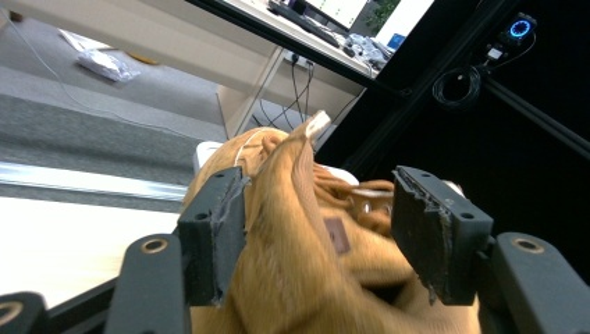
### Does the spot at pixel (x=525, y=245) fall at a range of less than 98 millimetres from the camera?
yep

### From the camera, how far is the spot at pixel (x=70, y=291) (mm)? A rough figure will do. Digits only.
311

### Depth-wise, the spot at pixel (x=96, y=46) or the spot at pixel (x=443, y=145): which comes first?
spot at pixel (x=443, y=145)

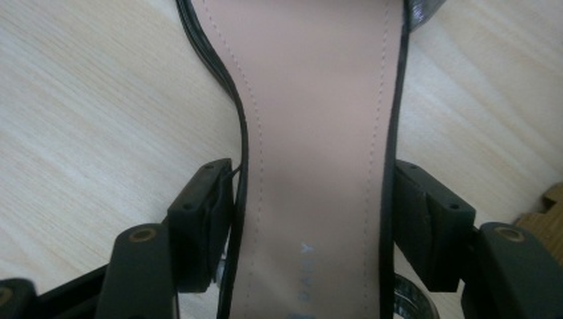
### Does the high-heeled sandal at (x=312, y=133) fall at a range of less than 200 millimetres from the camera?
yep

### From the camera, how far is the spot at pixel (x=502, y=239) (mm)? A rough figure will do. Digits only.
63

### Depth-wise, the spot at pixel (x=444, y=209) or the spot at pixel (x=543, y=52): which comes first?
spot at pixel (x=444, y=209)

